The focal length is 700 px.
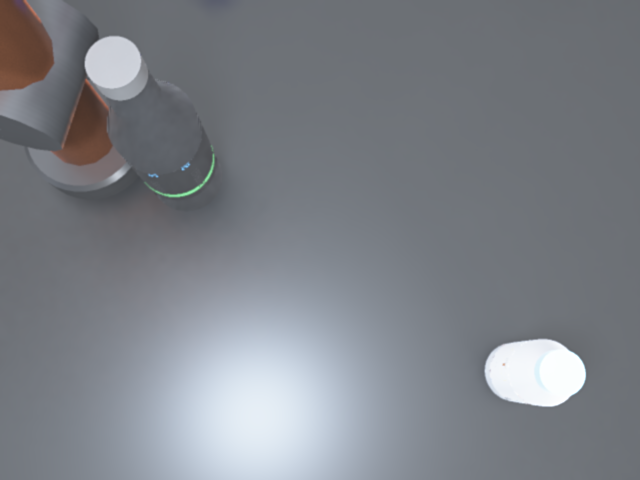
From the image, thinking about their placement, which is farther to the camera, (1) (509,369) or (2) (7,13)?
(1) (509,369)

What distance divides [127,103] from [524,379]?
321 millimetres

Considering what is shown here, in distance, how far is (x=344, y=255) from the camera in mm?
592

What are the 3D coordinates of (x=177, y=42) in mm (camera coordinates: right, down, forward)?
(-128, -177, 626)

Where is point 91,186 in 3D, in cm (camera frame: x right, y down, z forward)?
(-18.6, -4.3, 56.6)

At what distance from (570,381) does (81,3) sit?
51.9cm

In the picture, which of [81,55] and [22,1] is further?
[81,55]

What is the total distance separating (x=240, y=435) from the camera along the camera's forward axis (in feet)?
1.85

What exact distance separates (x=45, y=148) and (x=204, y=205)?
154 millimetres

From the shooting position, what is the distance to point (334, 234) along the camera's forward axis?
1.954 feet

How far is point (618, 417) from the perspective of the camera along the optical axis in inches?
22.48

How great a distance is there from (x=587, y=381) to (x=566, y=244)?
115 millimetres

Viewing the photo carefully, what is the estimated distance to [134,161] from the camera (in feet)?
1.51

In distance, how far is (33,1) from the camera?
0.43m

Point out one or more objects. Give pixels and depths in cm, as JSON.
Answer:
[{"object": "bottle", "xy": [154, 127], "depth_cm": 43.2}]

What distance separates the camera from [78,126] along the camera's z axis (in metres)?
0.50

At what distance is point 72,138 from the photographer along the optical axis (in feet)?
1.68

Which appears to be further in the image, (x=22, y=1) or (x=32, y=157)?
(x=32, y=157)
